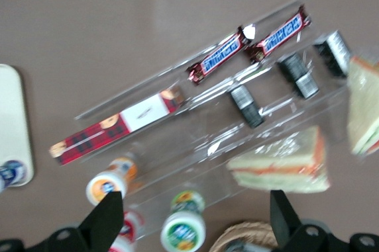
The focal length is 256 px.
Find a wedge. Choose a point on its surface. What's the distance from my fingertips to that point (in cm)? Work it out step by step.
Where the fingertips would meet: pixel (199, 193), depth ≈ 15.5 cm
Wedge: pixel (284, 160), depth ≈ 32.9 cm
Forward = object depth − fingertip depth = 32.9 − 15.5 = 17.4 cm
Right of the fingertips ≈ 10.0 cm
Down from the fingertips ≈ 1.9 cm
Distance = √(forward² + right² + down²) = √(17.4² + 10.0² + 1.9²) = 20.2 cm
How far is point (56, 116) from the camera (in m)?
0.548
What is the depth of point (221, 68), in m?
0.531
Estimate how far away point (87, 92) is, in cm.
54.1
